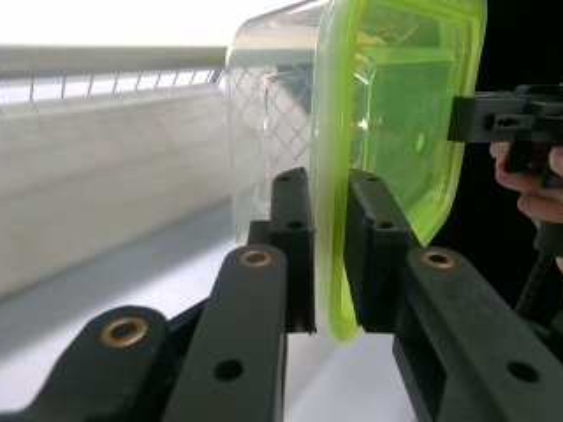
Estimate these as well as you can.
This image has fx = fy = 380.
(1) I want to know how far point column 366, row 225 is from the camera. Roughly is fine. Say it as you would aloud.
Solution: Three inches
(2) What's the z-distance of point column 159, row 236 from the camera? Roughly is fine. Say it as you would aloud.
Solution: Fourteen inches
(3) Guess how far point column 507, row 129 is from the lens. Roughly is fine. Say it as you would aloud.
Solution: Eight inches
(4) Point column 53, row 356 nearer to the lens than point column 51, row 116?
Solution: Yep
